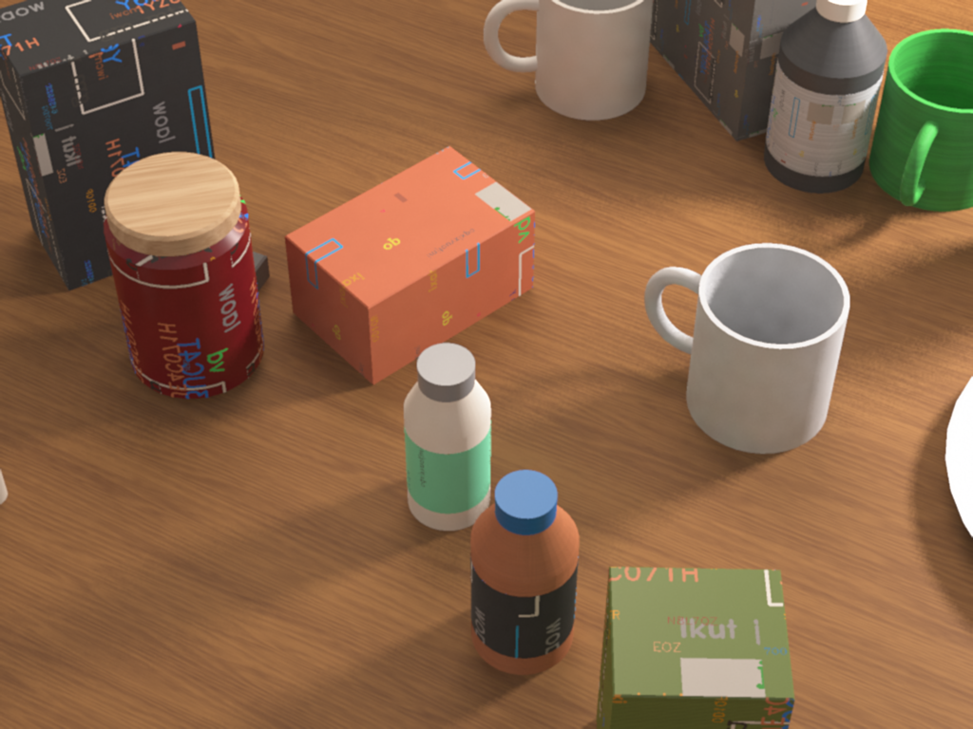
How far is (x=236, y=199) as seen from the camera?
99.0 centimetres

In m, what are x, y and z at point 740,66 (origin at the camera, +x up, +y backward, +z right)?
(0.195, -1.185, 0.167)

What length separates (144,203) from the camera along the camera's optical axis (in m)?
0.986

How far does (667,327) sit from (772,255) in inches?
3.00

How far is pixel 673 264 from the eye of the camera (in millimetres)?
1143

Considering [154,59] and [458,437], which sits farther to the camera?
[154,59]

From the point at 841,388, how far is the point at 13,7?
1.747 ft

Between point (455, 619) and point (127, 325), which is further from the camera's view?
point (127, 325)

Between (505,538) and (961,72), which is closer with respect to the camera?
(505,538)

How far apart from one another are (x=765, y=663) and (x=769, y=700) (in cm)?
1.8

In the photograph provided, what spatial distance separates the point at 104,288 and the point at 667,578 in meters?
0.469

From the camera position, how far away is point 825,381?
1.010 meters

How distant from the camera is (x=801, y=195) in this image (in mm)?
1188

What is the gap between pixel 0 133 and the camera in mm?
1230

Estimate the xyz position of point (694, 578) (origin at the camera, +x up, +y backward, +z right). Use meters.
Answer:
(-0.097, -0.817, 0.094)

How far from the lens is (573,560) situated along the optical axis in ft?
2.902

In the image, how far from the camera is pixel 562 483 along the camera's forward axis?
102.0cm
